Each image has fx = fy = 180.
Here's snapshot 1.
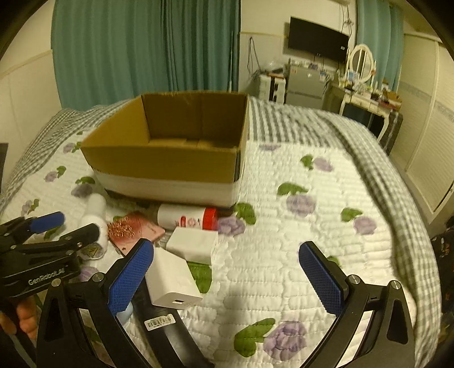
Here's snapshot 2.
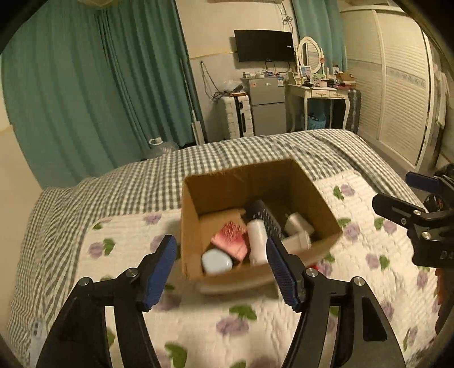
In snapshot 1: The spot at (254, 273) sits 16.5 cm from the camera.
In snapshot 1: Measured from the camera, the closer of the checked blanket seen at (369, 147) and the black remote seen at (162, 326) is the black remote.
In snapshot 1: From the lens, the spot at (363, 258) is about 17.0 cm away.
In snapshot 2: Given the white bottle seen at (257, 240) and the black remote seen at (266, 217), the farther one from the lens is the black remote.
